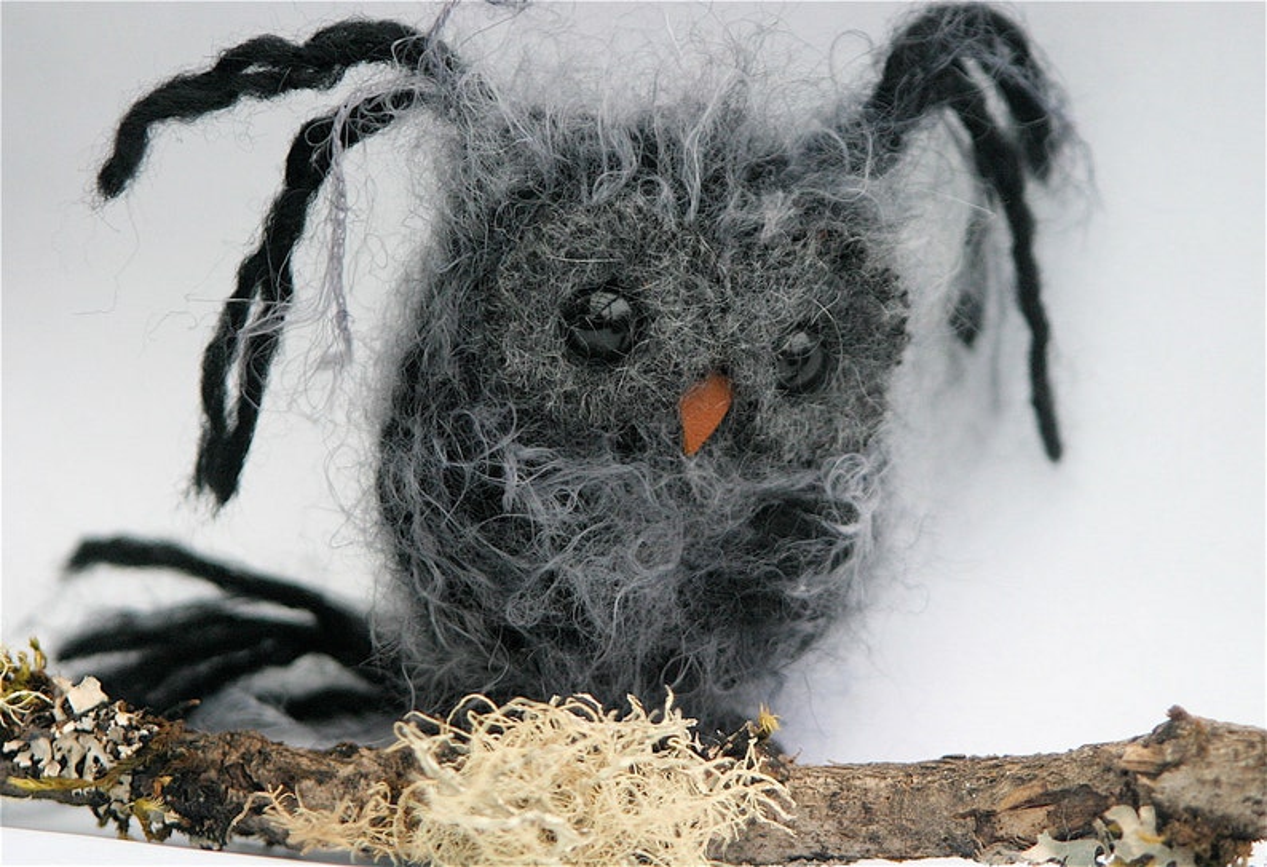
Does the owl body @ (x=599, y=431) measure less than 1 inch from side to side? (Y/N)
=> N
Guess how far the owl body @ (x=599, y=431) is from the lens. Use a full sentence.
=> Seen from the camera, the owl body @ (x=599, y=431) lies at a depth of 7.1 inches.
Before I go further, how long is the black yarn strand @ (x=270, y=296)? Use a full sentence.
=> In real life, the black yarn strand @ (x=270, y=296) is about 1.7 inches long.
Say the depth of the owl black eye @ (x=600, y=324). Use a full sentence.
=> The distance between the lens and the owl black eye @ (x=600, y=324) is 7.0 inches.
How far does the black yarn strand @ (x=270, y=296) lie from the point of view of this shot? Use a full sentence.
=> The camera sees the black yarn strand @ (x=270, y=296) at a depth of 7.2 inches.
